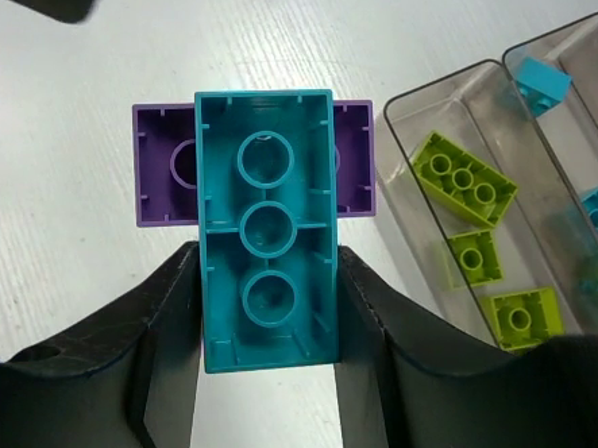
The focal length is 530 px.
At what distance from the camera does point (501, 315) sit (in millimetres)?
329

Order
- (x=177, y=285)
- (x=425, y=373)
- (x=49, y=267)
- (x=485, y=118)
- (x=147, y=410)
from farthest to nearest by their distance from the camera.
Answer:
1. (x=485, y=118)
2. (x=49, y=267)
3. (x=177, y=285)
4. (x=147, y=410)
5. (x=425, y=373)

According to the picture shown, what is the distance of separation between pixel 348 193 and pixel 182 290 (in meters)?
0.053

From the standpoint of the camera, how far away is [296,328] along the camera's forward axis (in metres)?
0.129

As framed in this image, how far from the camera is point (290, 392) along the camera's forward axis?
0.328 m

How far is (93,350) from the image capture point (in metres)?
0.077

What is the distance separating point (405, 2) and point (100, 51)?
21.5 centimetres

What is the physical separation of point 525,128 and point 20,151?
30.9 cm

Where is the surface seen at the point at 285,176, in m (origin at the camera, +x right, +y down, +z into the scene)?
(-0.003, -0.011, 0.119)

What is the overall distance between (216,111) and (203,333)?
0.181 ft

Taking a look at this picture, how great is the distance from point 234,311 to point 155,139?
0.047 m

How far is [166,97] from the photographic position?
1.122 feet

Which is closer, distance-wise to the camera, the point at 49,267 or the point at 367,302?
the point at 367,302

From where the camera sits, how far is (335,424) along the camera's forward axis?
0.328 metres

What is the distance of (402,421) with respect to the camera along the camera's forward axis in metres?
0.069

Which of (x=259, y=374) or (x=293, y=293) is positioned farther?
(x=259, y=374)

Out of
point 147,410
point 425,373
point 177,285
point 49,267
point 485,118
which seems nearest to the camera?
point 425,373

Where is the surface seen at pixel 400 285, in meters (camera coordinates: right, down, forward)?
(0.063, 0.038, 0.344)

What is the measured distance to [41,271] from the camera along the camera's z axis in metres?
0.320

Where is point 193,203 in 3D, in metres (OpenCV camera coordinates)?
(-0.027, -0.005, 0.136)

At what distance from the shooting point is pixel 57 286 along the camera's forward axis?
1.051 ft

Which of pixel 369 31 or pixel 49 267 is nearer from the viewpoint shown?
pixel 49 267

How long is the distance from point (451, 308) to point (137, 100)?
0.236 m
